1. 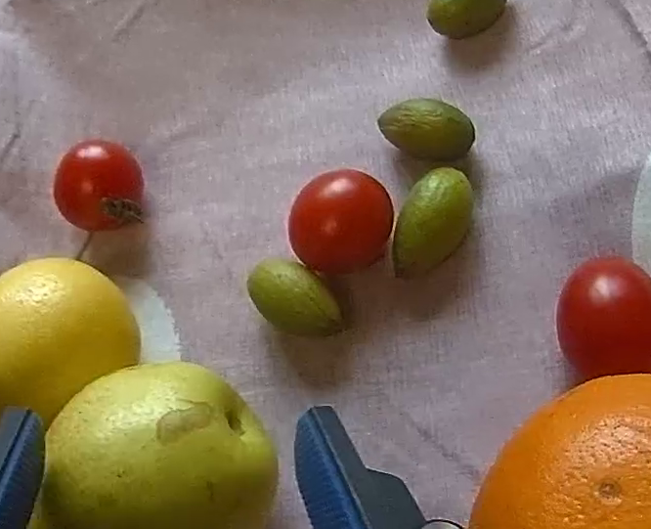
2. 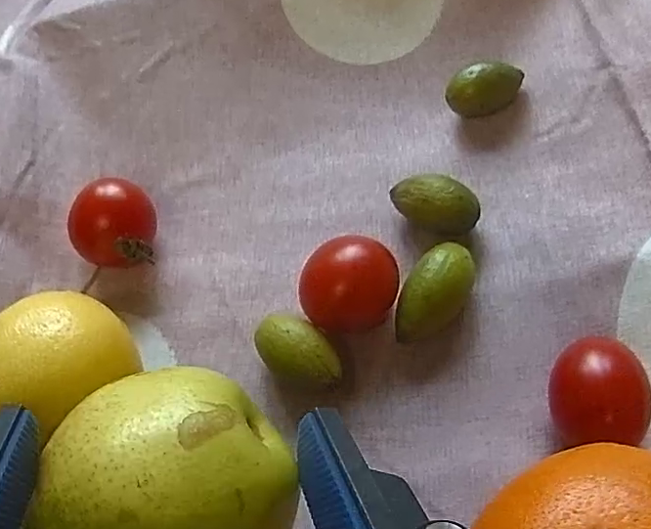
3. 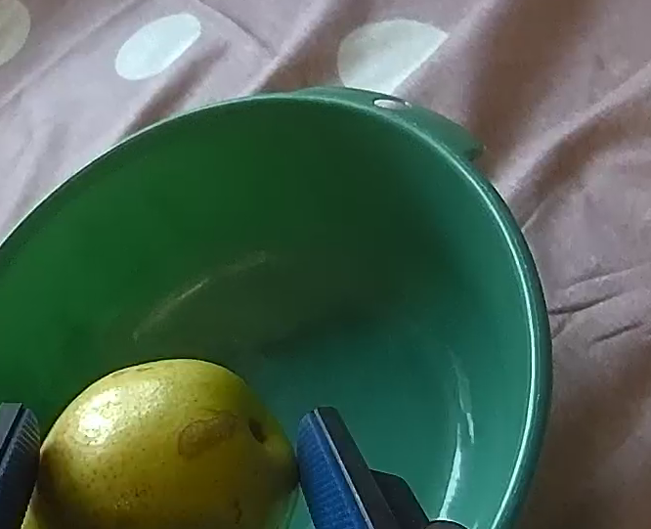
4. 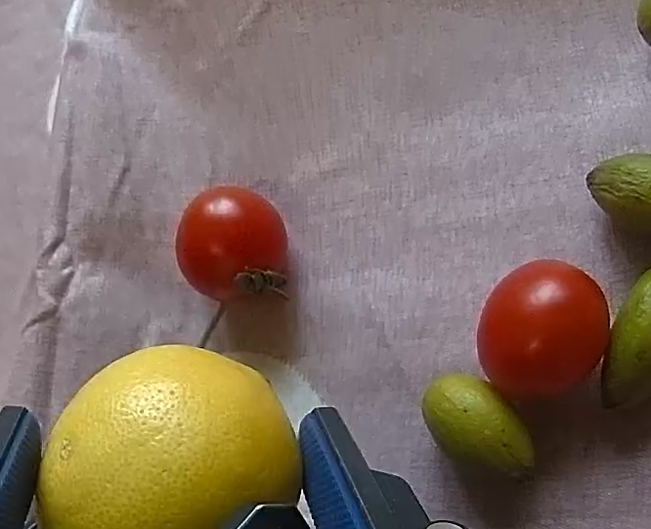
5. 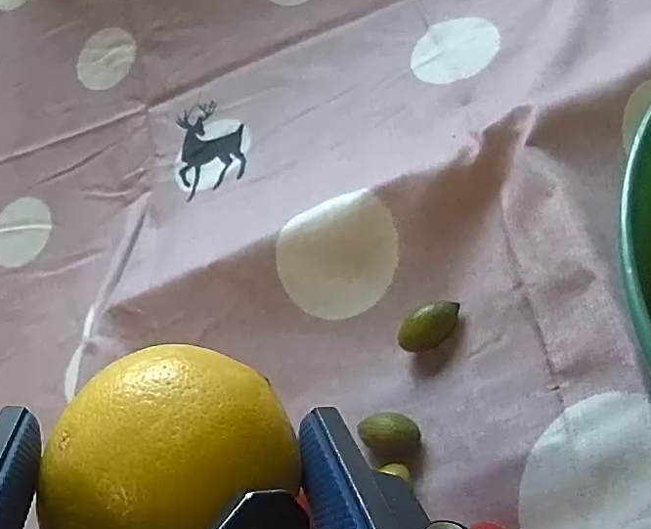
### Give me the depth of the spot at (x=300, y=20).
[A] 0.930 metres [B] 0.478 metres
B

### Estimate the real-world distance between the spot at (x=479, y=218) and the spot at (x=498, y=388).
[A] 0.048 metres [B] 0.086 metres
B

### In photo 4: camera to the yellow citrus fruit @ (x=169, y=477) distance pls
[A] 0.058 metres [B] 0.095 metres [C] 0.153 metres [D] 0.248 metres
B

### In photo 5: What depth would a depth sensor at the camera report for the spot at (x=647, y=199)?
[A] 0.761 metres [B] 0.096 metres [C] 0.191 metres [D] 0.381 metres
C

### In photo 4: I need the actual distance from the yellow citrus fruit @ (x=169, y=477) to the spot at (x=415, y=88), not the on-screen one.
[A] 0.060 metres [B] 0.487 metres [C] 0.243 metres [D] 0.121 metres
D

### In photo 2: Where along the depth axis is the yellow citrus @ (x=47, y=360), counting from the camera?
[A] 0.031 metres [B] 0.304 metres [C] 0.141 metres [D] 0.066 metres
C

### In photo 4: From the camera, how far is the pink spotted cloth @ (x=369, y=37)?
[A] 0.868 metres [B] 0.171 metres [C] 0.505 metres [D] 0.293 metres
B

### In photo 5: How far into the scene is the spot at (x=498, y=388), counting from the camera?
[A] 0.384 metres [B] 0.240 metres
B

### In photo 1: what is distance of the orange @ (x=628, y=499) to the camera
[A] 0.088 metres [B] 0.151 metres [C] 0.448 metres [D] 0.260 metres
A

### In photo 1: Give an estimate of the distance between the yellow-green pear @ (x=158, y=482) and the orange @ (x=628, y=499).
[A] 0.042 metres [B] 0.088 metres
B

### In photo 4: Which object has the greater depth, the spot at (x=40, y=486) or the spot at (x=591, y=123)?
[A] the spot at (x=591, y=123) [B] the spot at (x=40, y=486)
A

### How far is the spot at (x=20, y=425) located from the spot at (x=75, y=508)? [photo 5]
0.019 metres

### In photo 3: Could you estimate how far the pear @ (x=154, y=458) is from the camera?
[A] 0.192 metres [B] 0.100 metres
B

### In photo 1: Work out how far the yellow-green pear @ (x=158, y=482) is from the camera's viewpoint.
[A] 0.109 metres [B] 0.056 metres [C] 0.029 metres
A

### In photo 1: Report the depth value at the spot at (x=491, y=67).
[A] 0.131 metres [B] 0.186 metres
B

